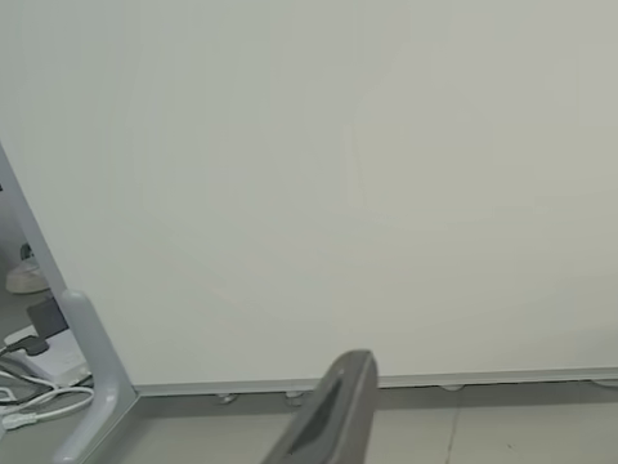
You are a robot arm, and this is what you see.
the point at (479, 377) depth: 85.8 cm.
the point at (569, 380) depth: 90.2 cm.
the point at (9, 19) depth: 82.4 cm.
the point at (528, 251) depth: 75.9 cm.
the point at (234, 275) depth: 89.3 cm.
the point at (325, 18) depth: 71.7 cm.
